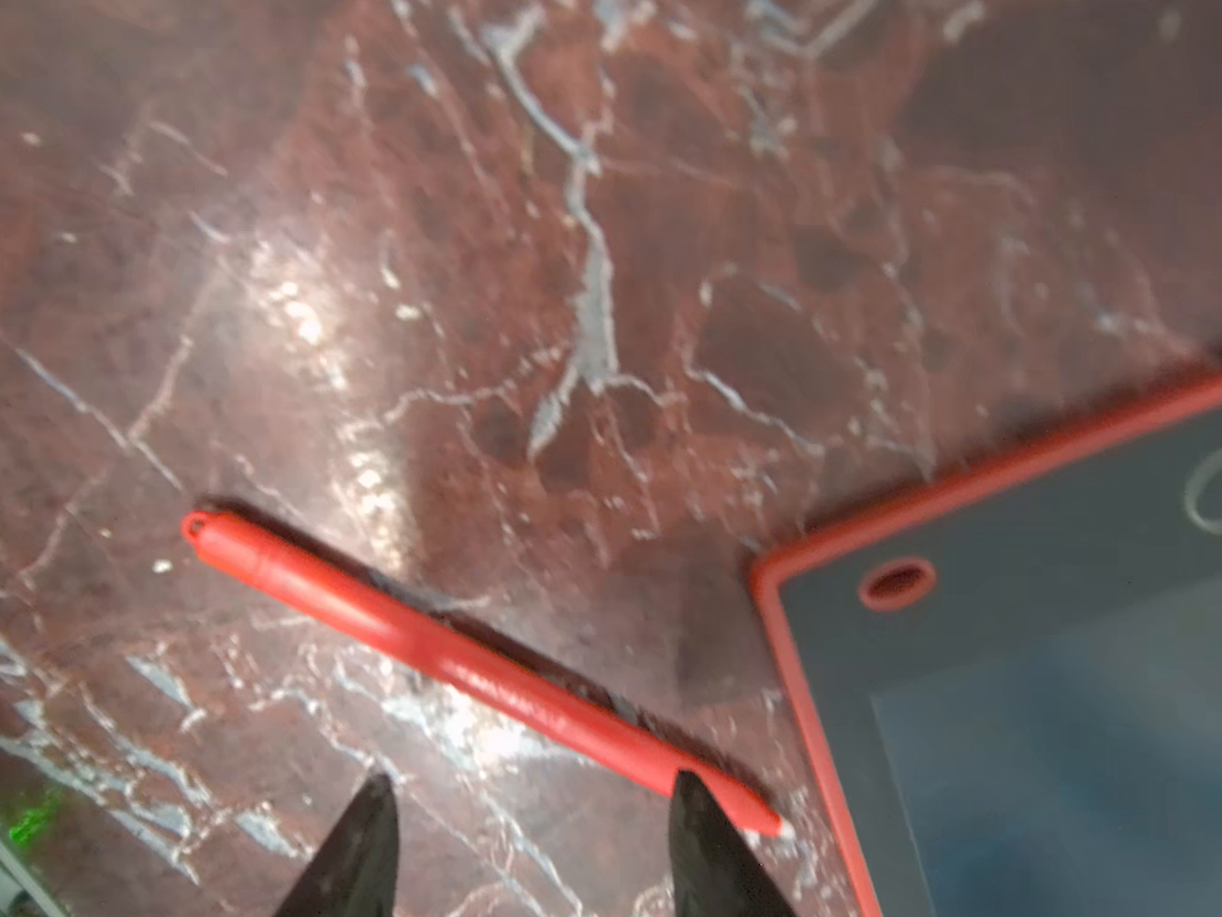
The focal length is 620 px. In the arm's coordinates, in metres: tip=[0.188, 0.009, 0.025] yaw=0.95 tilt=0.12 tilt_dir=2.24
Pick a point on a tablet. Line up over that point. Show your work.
Tablet: pixel (1091, 647)
Where the gripper would land: (527, 735)
Gap right in the image ~ 0.091 m
Gap up in the image ~ 0.017 m
Image right, in the arm's axes = (cos(yaw), sin(yaw)) = (cos(0.95), sin(0.95)) = (0.582, 0.813)
Image up, in the arm's axes = (-sin(yaw), cos(yaw)) = (-0.813, 0.582)
Move = gap right * image right + gap up * image up = 0.091 * (0.582, 0.813) + 0.017 * (-0.813, 0.582) = (0.039, 0.084) m
Target = tip + move = (0.188, 0.009) + (0.039, 0.084) = (0.227, 0.093) m
Distance to move = sqrt(0.039**2 + 0.084**2) = 0.093 m
Lined up before the move (within 0.02 m)? 0.093 >= 0.02, so no
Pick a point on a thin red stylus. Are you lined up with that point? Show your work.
Thin red stylus: pixel (241, 548)
Where the gripper would land: (527, 735)
Gap right in the image ~ -0.044 m
Gap up in the image ~ 0.034 m
Image right, in the arm's axes = (cos(yaw), sin(yaw)) = (cos(0.95), sin(0.95)) = (0.582, 0.813)
Image up, in the arm's axes = (-sin(yaw), cos(yaw)) = (-0.813, 0.582)
Move = gap right * image right + gap up * image up = -0.044 * (0.582, 0.813) + 0.034 * (-0.813, 0.582) = (-0.053, -0.016) m
Target = tip + move = (0.188, 0.009) + (-0.053, -0.016) = (0.135, -0.007) m
Distance to move = sqrt((-0.053)**2 + (-0.016)**2) = 0.055 m
Lined up (within 0.02 m)? 0.055 >= 0.02, so no
